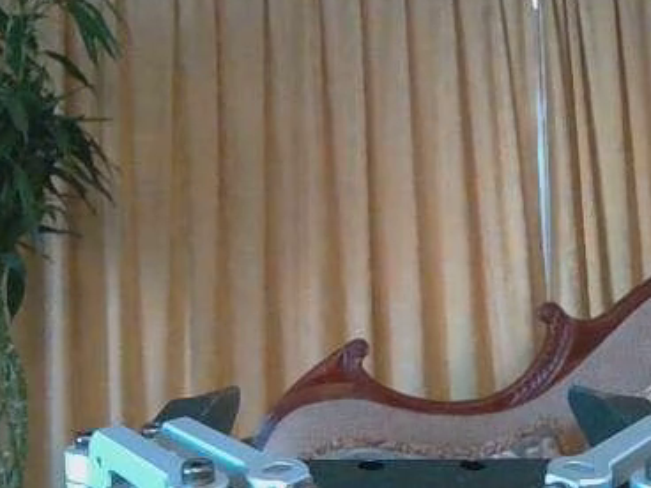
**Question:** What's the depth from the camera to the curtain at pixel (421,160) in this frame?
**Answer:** 8.2 feet.

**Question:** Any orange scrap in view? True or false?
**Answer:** False.

